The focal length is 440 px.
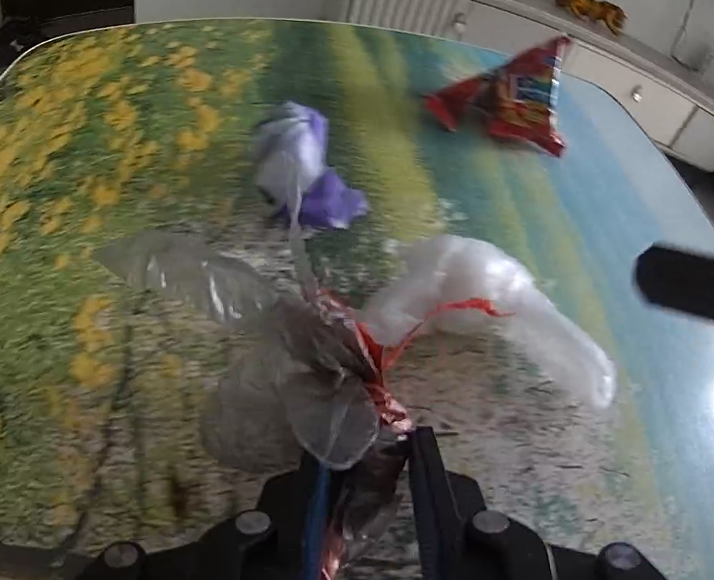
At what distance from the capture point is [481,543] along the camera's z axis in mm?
68

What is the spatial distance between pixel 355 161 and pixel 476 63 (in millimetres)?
207

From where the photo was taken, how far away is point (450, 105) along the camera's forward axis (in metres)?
0.244

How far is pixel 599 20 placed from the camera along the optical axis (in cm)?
104.5

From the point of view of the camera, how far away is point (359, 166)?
0.213 metres

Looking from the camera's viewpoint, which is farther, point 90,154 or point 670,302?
point 90,154

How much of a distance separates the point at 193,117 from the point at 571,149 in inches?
9.85

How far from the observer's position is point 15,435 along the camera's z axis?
0.108 metres

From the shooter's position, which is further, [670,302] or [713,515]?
[713,515]

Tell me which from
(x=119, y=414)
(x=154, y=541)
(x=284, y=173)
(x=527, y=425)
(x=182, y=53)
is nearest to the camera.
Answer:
(x=154, y=541)

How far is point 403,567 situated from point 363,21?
1106 mm

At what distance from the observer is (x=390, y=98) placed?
264mm

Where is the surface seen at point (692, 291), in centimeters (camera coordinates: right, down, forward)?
(9.5, -0.2, 9.8)

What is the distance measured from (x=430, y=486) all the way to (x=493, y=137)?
0.232 m

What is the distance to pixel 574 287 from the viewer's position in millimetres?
192

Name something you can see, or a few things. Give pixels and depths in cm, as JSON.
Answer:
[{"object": "plastic bag", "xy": [307, 386], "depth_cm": 10.8}, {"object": "flowered table", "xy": [21, 186], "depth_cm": 17.2}]

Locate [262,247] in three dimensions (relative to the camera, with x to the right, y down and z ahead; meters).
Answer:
(-0.038, -0.017, 0.172)

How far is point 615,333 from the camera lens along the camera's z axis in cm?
18.0
